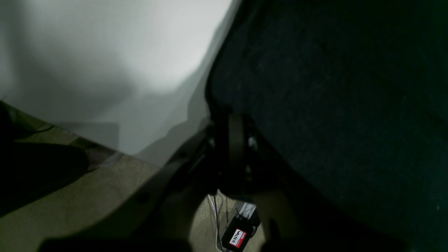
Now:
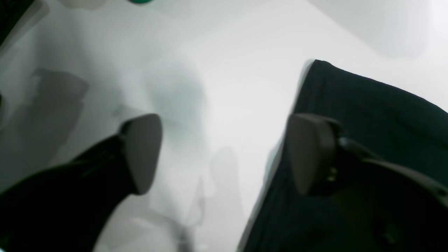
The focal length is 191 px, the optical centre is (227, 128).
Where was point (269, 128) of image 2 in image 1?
out of view
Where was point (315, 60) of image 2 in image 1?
out of view
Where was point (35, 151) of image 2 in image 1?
out of view
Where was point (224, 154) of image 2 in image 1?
out of view
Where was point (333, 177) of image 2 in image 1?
on the gripper
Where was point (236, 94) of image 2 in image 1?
out of view
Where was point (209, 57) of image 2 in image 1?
out of view
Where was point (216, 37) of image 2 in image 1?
out of view
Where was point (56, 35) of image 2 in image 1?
out of view
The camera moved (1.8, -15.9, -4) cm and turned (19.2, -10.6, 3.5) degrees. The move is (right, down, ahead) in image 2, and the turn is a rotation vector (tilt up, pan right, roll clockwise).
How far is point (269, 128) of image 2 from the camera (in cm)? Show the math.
Same point in image 1: out of view, so can't triangulate
Depth ≈ 19.8 cm
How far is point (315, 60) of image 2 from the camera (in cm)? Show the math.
Same point in image 1: out of view, so can't triangulate
Depth ≈ 21.2 cm
